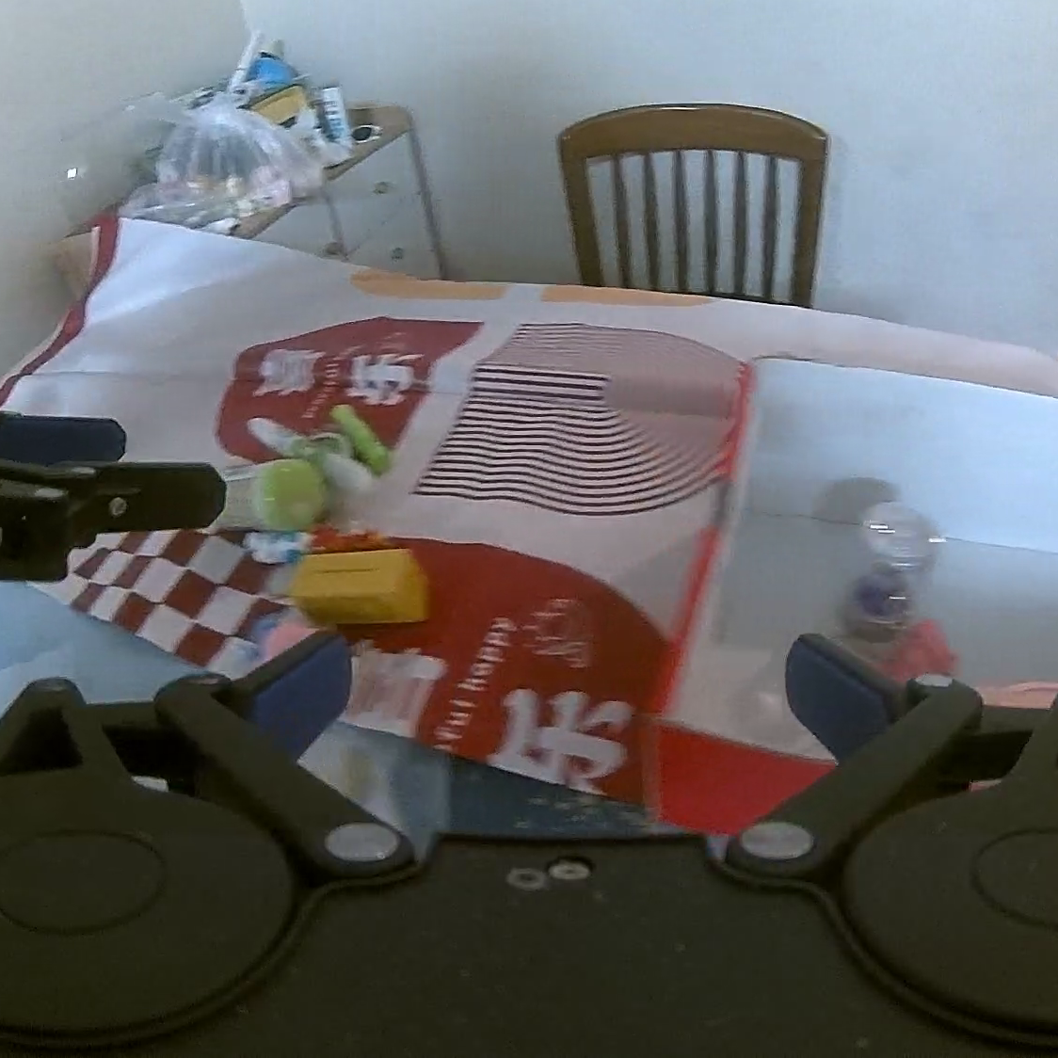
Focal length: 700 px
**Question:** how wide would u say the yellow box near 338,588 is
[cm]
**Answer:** 4.1

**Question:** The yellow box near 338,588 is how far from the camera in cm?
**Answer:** 37.5

